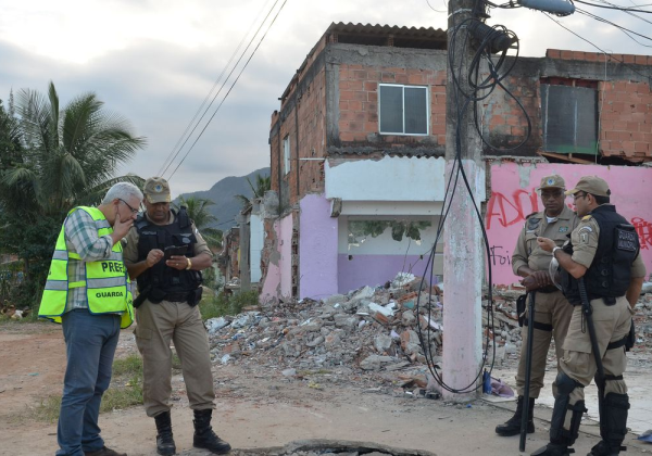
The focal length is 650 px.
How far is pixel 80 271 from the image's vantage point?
4023 mm

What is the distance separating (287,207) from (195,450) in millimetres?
14216

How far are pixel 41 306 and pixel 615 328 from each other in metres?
3.61

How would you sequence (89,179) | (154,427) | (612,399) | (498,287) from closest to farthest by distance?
(612,399) → (154,427) → (498,287) → (89,179)

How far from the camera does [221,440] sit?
4426mm

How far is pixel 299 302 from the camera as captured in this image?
46.7 ft

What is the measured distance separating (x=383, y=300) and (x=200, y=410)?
7277mm

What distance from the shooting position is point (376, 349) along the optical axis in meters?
9.01

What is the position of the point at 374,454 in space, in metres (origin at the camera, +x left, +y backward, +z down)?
(-0.33, -4.40, 1.54)

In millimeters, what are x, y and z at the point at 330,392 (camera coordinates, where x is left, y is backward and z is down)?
(-50, -6625, 1689)

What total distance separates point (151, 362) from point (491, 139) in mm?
11929

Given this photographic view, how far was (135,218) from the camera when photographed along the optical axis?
14.4ft

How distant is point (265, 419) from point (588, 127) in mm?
12799

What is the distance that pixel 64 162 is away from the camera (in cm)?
1892

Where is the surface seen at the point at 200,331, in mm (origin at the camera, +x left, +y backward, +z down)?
(884, -4547, 731)

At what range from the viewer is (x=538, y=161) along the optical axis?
14938mm

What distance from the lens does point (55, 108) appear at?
20219 mm

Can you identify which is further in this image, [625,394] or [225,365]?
[225,365]

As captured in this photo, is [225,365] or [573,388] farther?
[225,365]

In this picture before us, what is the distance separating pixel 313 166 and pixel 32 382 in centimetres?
864

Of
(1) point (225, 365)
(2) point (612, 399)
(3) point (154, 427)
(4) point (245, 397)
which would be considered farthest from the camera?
(1) point (225, 365)

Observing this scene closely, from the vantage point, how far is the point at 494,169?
1468 centimetres
